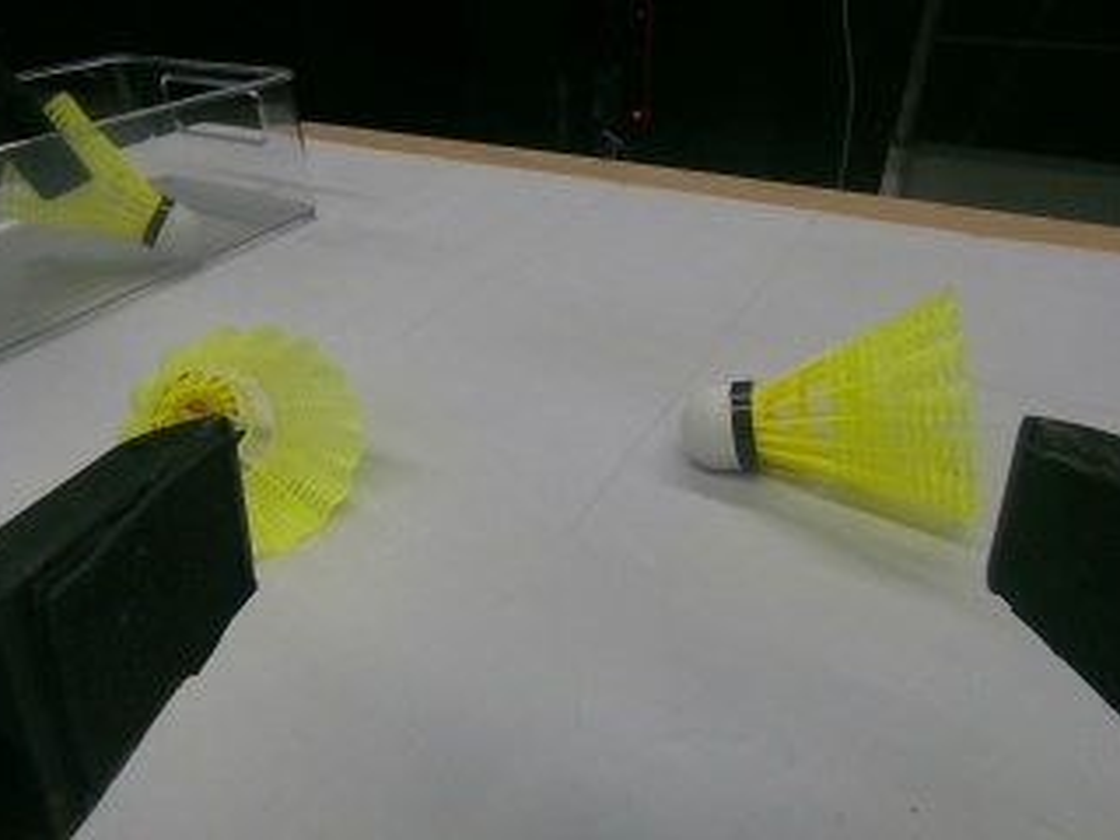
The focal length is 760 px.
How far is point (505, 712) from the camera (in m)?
0.171
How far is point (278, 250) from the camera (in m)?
0.397
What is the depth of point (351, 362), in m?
0.301
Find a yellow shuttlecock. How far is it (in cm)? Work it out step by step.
Position in the image: (253, 376)
Endpoints: (170, 350), (346, 499)
Size in pixels = √((346 - 170)² + (499 - 350)²) = 231 px
True size ≈ 6.4 cm
Distance from the camera = focal length · true size / size in pixels = 760 · 6.4 / 231 = 21.1 cm
